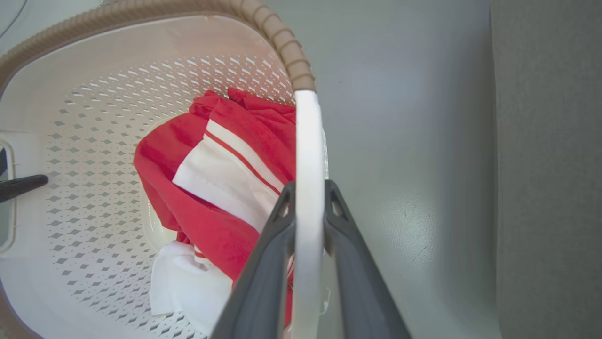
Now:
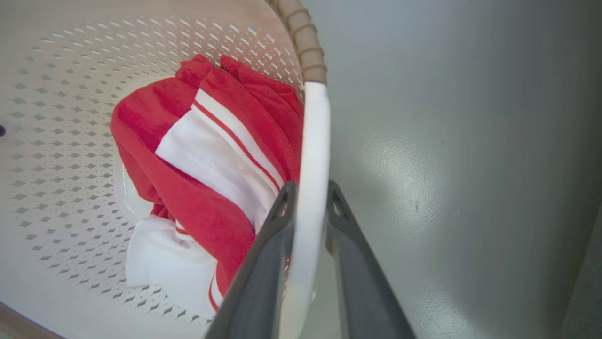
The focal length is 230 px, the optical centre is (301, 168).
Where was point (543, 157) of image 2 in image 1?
[474, 169]
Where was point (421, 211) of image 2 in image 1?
[404, 210]
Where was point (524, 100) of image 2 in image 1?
[455, 136]
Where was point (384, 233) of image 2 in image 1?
[382, 228]
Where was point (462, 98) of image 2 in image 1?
[417, 138]
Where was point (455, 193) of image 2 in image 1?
[424, 196]
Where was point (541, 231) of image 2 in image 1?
[485, 216]
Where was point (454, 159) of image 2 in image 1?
[419, 175]
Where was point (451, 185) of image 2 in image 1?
[421, 192]
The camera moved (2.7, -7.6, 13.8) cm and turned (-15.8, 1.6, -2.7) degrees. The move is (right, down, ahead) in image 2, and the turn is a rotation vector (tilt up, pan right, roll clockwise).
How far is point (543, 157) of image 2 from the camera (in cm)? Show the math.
Same point in image 1: (474, 169)
Lens distortion: too large to triangulate
Depth ≈ 21.8 cm
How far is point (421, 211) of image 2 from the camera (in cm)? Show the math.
Same point in image 1: (404, 210)
Lens distortion: small
With the camera's turn undone = (404, 210) rotated by (15.8, -1.6, 2.7) degrees = (394, 150)
Parallax in y = 150 - 211 = -61 px
Pixels from centre = 150 - 168 = -18 px
Depth = (focal length * move down - pixels from centre * move ahead) / parallax = (230 * (-7.6) - (-18) * 13.8) / (-61) = (-1748 - (-248.4)) / (-61) = -1499.6 / (-61) = 24.6 cm
